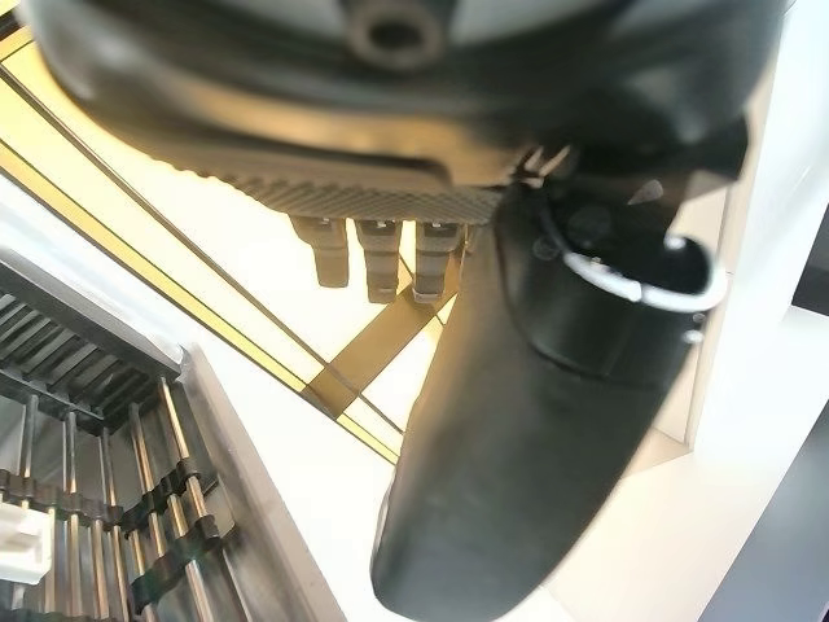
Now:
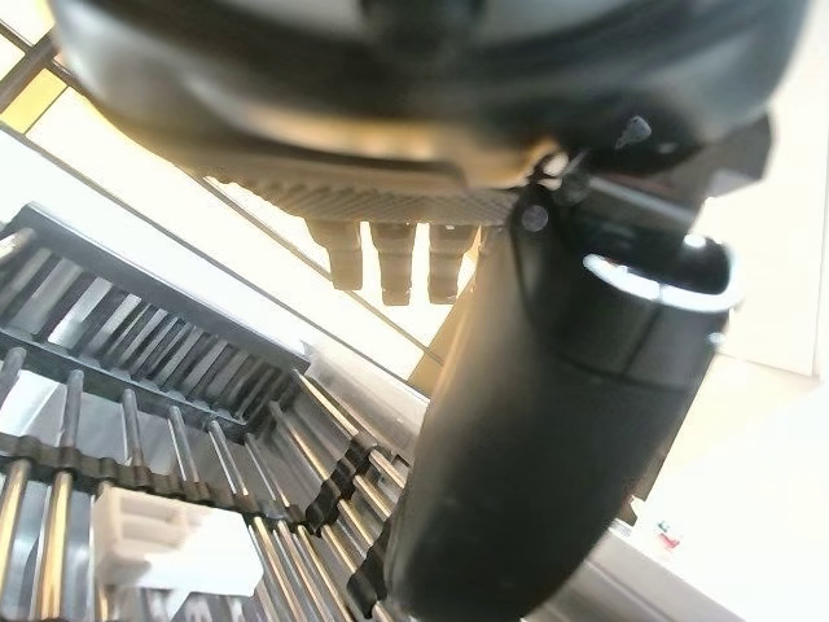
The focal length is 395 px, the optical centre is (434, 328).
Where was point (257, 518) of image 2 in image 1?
[73, 517]
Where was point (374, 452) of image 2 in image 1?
[193, 478]
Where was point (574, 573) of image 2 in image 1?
on the gripper
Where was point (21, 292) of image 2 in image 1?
out of view
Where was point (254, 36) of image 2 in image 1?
on the gripper
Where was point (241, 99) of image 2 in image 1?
on the gripper
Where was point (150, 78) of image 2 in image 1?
on the gripper
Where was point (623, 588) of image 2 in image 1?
out of view
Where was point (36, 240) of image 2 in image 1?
out of view
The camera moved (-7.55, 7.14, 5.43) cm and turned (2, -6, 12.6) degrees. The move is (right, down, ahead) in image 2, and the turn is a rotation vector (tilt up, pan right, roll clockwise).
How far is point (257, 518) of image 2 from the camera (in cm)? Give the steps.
Same point in image 1: (73, 517)
Lens distortion: small
Without the rotation = (73, 517) rotated by (-2, 6, -12.6) degrees = (183, 585)
Shift in x = 183 - 257 = -74 px
Pixels from centre = 183 - 434 = -251 px
Depth = (focal length · move right - pixels from centre · move ahead) / shift = (395 · (-7.55) - (-251) · 5.43) / (-74) = (-2982.25 - (-1362.93)) / (-74) = -1619.32 / (-74) = 21.9 cm
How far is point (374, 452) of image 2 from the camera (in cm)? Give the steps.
Same point in image 1: (193, 478)
Lens distortion: small
Without the rotation = (193, 478) rotated by (-2, 6, -12.6) degrees = (281, 529)
Shift in x = 281 - 374 = -93 px
Pixels from centre = 281 - 434 = -153 px
Depth = (focal length · move right - pixels from centre · move ahead) / shift = (395 · (-7.55) - (-153) · 5.43) / (-93) = (-2982.25 - (-830.79)) / (-93) = -2151.46 / (-93) = 23.1 cm
